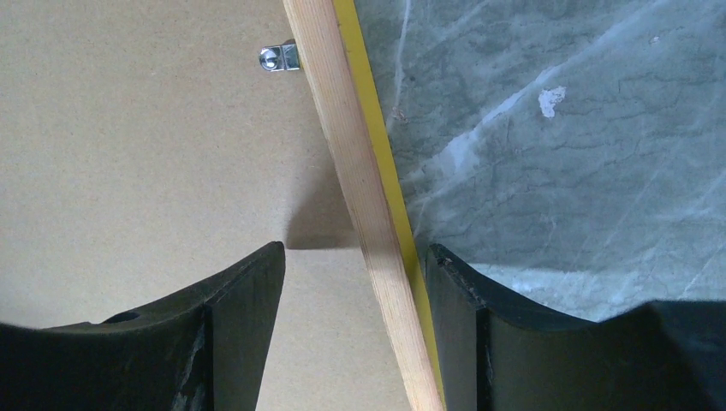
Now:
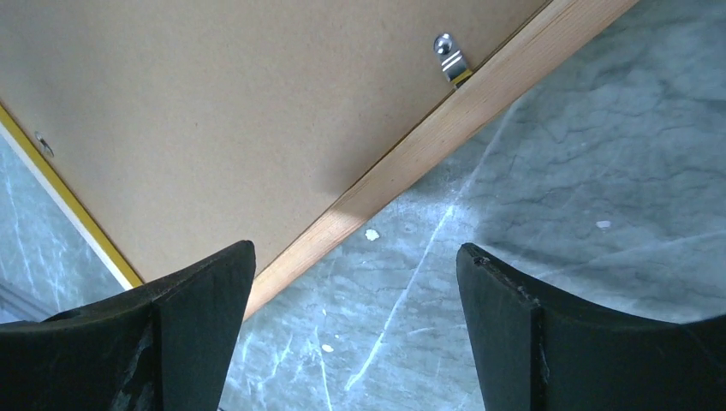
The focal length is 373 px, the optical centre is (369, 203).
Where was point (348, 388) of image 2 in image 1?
out of view
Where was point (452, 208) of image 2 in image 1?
out of view
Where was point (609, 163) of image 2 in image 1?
out of view
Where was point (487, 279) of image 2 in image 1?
on the gripper
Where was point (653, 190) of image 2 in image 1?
out of view
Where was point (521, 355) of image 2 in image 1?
on the gripper
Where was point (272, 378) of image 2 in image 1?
out of view
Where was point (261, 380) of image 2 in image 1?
out of view
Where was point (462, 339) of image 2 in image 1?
out of view
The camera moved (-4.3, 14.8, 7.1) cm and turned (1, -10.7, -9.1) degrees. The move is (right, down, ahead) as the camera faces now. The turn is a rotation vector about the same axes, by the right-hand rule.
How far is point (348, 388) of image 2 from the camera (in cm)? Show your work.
Match in image 1: out of view, so can't triangulate
Estimated depth ≈ 24.1 cm
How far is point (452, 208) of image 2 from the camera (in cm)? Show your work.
Match in image 1: out of view, so can't triangulate
Estimated depth ≈ 16.0 cm
